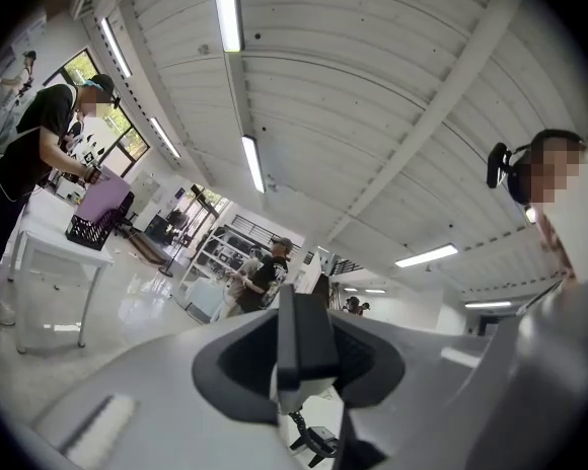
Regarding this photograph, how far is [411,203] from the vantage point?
178.7 cm

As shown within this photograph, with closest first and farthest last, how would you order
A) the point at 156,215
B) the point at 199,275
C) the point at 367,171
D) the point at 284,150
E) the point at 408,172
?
1. the point at 408,172
2. the point at 367,171
3. the point at 284,150
4. the point at 199,275
5. the point at 156,215

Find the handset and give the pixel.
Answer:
[305, 337]

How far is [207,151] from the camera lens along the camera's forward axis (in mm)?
2990

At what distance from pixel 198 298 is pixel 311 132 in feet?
9.881

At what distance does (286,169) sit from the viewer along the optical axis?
2.499 m

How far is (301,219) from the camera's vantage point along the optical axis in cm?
392.8

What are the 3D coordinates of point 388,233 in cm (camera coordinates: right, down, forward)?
(178.1, -3.0, 261.0)

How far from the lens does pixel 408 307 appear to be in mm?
3801

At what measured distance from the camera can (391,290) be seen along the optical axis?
4835mm

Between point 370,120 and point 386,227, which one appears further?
point 386,227

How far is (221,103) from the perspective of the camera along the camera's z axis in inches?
66.61

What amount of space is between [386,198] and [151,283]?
4290 mm

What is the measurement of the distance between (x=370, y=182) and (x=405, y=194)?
494mm

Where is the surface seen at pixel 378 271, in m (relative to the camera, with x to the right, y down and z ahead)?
(2.331, 1.015, 3.835)

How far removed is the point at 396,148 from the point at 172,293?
13.885ft

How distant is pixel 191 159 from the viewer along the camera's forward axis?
322.3cm

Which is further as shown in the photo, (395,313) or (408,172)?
(395,313)
